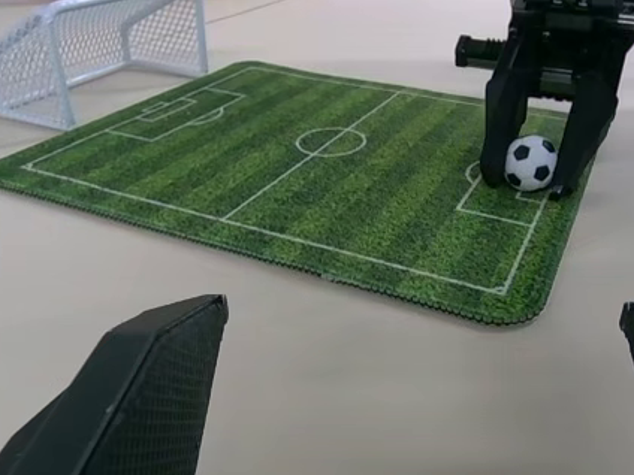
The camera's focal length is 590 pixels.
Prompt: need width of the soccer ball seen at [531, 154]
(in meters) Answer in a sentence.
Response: The soccer ball seen at [531, 154] measures 0.020 meters across.

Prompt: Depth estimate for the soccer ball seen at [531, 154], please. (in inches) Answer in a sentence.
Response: In camera coordinates, the soccer ball seen at [531, 154] has a depth of 9.5 inches.

